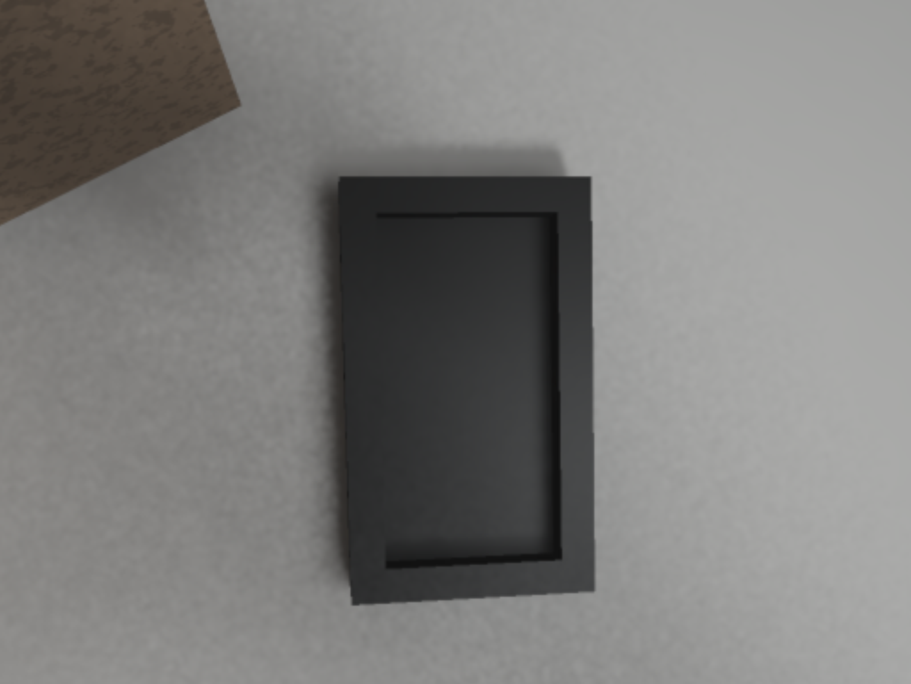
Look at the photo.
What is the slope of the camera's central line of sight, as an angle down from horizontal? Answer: 81 degrees
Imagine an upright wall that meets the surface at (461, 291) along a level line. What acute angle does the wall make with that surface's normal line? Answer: 0 degrees
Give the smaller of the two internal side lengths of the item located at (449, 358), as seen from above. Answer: 4 centimetres
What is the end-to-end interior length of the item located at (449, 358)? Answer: 9 centimetres
